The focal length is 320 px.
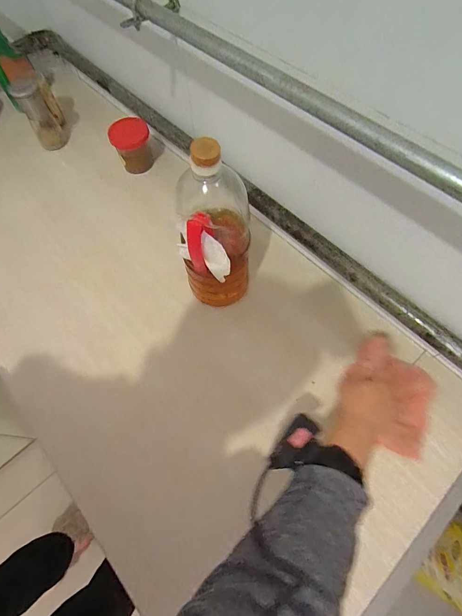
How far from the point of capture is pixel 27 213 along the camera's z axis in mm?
782

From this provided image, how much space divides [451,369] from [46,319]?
0.701 metres

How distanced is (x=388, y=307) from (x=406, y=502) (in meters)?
0.269

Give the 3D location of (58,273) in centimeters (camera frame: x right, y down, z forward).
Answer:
(-35.1, -6.9, 65.0)

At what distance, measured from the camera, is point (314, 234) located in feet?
1.752

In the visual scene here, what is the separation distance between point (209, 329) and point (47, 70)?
925 millimetres

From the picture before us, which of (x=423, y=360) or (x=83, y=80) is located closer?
(x=423, y=360)

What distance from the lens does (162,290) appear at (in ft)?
1.981

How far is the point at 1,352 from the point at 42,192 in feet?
1.482

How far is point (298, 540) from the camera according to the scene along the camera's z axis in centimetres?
28.4

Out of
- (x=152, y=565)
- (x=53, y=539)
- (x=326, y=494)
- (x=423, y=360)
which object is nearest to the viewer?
(x=326, y=494)

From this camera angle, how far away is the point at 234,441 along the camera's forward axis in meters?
0.493

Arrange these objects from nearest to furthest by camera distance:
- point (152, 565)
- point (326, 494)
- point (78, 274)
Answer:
1. point (326, 494)
2. point (152, 565)
3. point (78, 274)

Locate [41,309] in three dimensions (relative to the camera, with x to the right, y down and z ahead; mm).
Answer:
(-359, 4, 608)

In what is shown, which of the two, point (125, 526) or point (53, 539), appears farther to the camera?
point (53, 539)

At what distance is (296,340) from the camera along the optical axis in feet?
1.829

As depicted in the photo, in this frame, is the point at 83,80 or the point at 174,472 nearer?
the point at 174,472

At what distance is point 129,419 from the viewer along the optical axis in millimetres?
505

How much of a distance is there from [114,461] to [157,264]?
13.68 inches

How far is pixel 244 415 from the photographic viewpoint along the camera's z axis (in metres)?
0.508

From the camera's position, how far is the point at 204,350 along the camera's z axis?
1.825 ft

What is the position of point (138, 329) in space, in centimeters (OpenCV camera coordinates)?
(-16.6, 3.9, 57.4)

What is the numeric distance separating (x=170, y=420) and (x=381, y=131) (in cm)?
46.0
